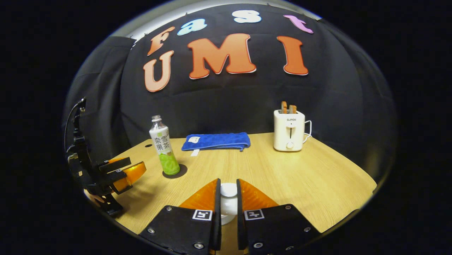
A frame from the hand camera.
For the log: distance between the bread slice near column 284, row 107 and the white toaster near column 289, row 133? Approximately 15.5 cm.
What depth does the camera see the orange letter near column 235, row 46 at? Looks like 48.3 cm.
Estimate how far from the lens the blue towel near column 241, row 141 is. Depth: 53.2 cm.
